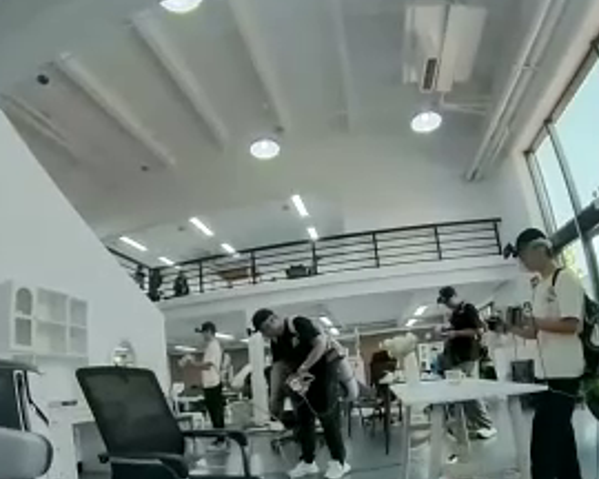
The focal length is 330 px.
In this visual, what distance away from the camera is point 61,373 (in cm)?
267.8

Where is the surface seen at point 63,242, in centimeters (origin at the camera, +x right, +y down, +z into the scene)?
(-252.7, -10.1, 332.5)

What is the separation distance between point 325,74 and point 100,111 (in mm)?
4029

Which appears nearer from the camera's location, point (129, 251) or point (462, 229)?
point (462, 229)

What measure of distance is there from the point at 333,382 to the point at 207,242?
5.33 metres

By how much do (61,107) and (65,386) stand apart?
17.530 ft

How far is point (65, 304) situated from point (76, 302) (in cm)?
17.5

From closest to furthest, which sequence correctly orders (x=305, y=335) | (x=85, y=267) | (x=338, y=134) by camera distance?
1. (x=305, y=335)
2. (x=85, y=267)
3. (x=338, y=134)

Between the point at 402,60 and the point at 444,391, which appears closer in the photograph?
the point at 444,391

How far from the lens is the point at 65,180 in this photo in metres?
6.95

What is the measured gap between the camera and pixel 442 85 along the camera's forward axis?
190.10 inches

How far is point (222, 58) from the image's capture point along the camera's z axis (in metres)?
5.62

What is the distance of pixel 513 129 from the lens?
198.97 inches

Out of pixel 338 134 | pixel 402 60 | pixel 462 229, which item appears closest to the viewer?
pixel 402 60

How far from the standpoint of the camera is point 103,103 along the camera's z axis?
561.0cm

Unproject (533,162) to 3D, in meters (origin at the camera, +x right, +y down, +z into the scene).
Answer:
(3.895, -1.533, 5.172)

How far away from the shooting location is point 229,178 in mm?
7053

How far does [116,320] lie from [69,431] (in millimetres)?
1732

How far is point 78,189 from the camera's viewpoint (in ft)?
23.30

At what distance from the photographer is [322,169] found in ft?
22.39

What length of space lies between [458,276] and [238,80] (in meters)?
5.13

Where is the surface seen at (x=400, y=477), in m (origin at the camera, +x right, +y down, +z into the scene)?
(0.729, 1.675, 1.907)
